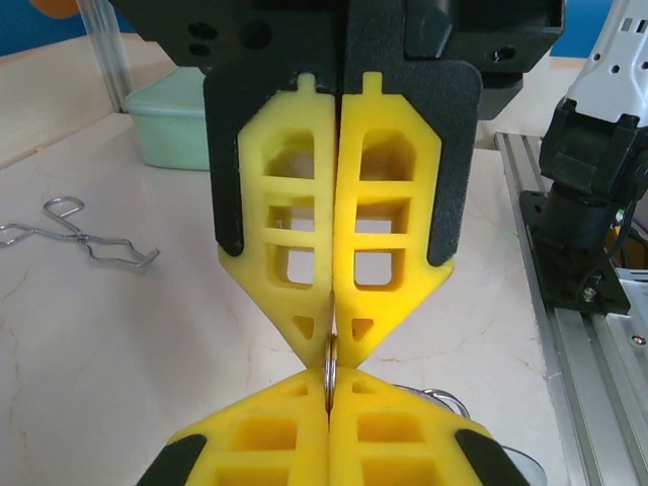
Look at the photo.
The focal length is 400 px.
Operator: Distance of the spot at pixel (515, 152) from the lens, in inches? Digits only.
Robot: 24.2
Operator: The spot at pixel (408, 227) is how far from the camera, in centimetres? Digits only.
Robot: 8.1
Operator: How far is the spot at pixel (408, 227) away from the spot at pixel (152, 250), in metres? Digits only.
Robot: 0.393
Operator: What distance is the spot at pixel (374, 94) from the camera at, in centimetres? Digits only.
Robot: 7.4
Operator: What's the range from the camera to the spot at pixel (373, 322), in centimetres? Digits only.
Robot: 8.8
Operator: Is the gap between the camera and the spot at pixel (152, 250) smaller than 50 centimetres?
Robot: yes
